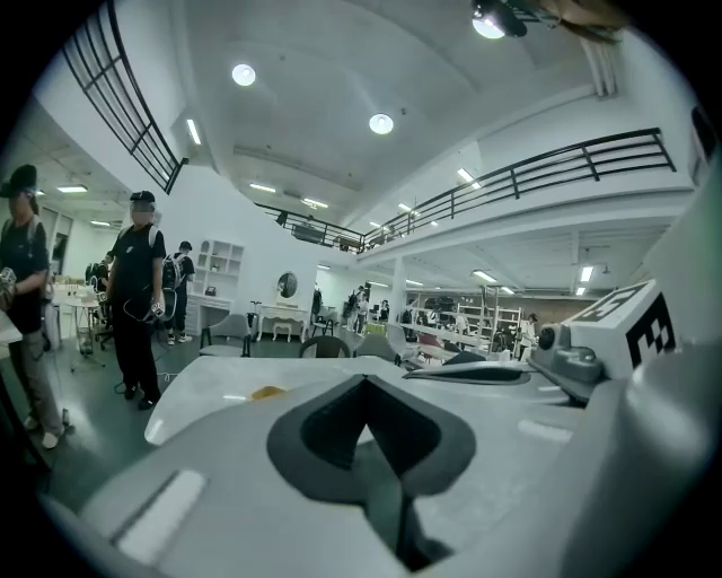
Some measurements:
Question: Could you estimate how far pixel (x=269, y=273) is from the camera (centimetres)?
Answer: Roughly 334.8 cm.

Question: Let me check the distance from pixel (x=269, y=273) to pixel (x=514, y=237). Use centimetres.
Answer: Roughly 455.0 cm.

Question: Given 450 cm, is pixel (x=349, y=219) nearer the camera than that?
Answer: Nope.

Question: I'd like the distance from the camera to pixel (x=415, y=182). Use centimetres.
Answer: Roughly 488.0 cm.

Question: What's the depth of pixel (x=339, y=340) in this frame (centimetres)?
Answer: Roughly 184.9 cm.

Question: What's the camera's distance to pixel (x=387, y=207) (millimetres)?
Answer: Roughly 6496 mm.

